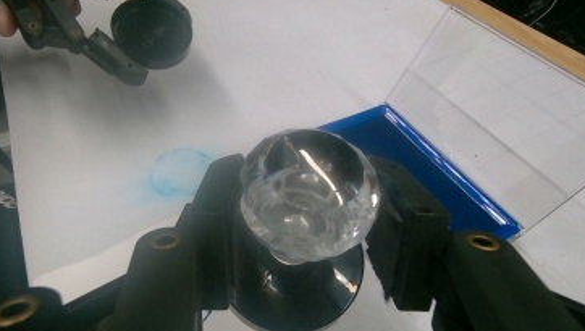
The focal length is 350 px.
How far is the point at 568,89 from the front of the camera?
35.9 cm

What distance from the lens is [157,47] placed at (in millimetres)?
240

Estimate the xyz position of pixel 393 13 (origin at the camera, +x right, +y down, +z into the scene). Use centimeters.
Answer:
(12.1, -18.3, 43.5)

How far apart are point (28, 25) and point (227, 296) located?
0.721ft

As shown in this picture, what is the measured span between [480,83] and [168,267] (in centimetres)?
37.0

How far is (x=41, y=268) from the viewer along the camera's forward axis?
19.3cm

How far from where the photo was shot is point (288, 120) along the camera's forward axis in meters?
0.294

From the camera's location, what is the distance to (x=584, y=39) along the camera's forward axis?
1.597 metres

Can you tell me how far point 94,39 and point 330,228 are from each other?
21.3 centimetres

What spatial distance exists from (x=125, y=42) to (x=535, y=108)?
35.3 centimetres

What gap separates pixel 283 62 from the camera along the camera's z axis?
34.9cm

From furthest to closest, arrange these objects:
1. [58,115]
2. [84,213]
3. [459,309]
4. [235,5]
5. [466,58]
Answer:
1. [235,5]
2. [466,58]
3. [58,115]
4. [84,213]
5. [459,309]

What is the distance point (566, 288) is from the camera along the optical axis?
0.218 m

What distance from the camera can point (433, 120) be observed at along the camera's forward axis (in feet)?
1.018

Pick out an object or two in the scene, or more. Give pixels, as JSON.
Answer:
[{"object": "glass-knobbed stamp", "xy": [309, 196]}]

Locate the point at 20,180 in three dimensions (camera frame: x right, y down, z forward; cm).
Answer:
(-18.8, 1.0, 23.1)

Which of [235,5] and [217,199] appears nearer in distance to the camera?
[217,199]

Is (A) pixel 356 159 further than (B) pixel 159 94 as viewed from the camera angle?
No
